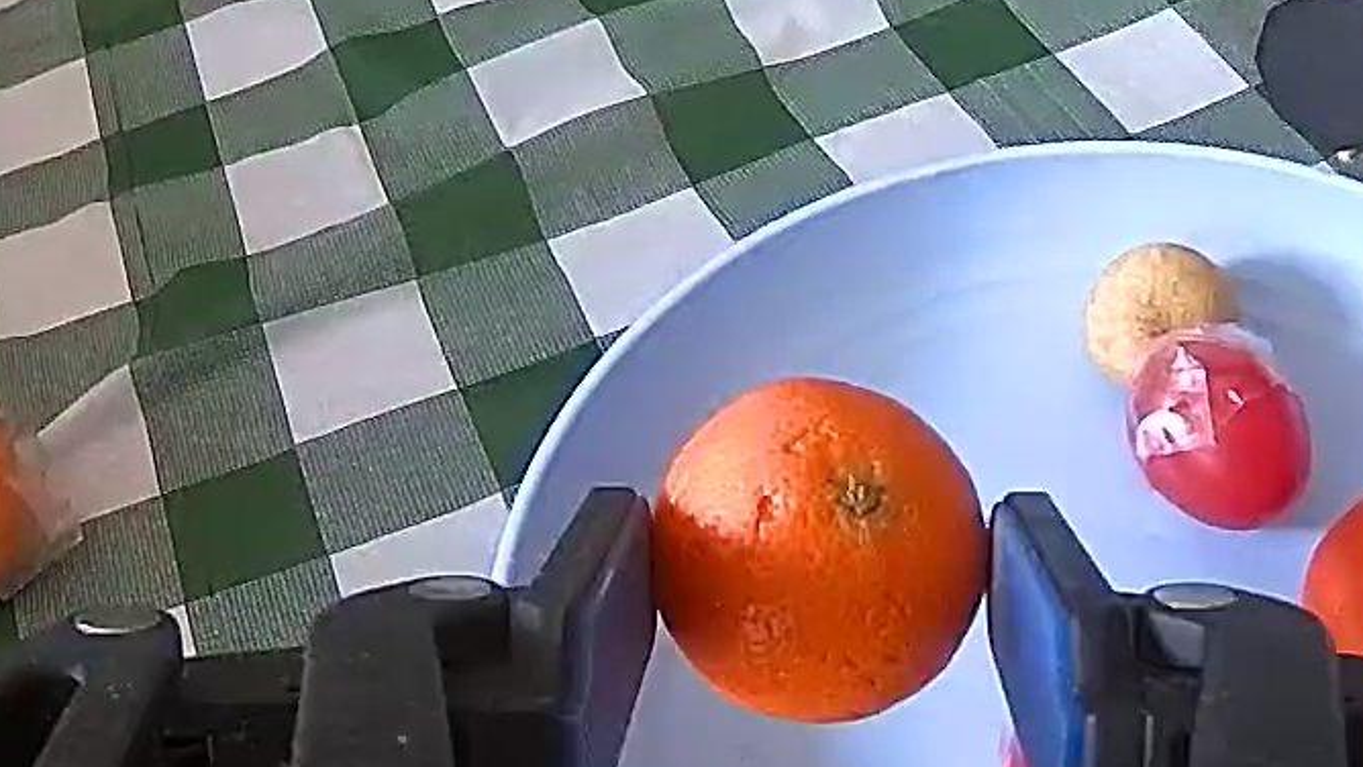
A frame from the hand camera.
Q: Hey, how wide's the orange fruit near column 821, row 533?
A: Approximately 3.4 centimetres.
Q: Not the pixel distance, the real one: how far is the red fruit near column 1217, row 423 from the orange fruit near column 821, row 533?
A: Approximately 10.8 centimetres.
Q: For my depth test, please say which of the red fruit near column 1217, row 423 and the orange fruit near column 821, row 533 is the farther object.
A: The red fruit.
